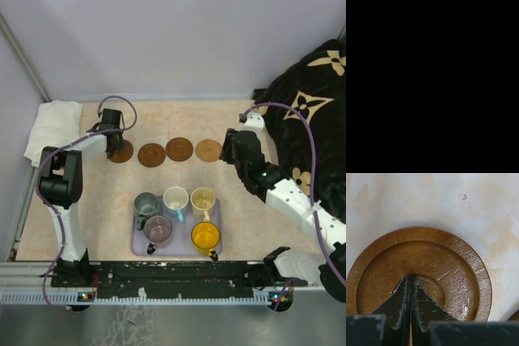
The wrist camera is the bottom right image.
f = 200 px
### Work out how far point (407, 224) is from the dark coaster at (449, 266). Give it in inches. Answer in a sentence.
A straight line from point (407, 224) to the dark coaster at (449, 266) would be 1.7in long.

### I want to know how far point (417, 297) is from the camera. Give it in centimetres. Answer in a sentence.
Point (417, 297) sits 10.2cm from the camera.

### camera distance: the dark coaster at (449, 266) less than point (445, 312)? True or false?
False.

